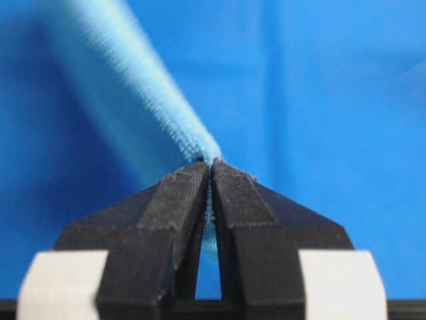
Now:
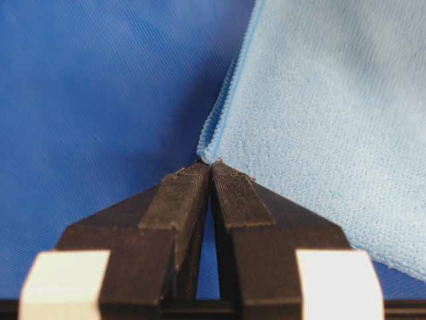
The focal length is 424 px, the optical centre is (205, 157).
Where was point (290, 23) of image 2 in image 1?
out of view
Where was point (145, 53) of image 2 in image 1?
out of view
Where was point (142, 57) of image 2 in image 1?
out of view
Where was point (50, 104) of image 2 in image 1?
out of view
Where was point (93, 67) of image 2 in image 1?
out of view
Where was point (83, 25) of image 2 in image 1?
out of view
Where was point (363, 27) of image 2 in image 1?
out of view
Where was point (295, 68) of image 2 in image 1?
out of view
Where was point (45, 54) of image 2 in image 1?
out of view
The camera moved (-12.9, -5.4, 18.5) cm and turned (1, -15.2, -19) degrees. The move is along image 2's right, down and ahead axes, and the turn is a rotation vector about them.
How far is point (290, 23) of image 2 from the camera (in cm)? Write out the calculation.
Match in image 1: out of view, so can't triangulate
Depth by eye: about 19.0 cm
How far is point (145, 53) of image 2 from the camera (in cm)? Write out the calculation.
Match in image 1: out of view, so can't triangulate
Depth by eye: about 20.8 cm
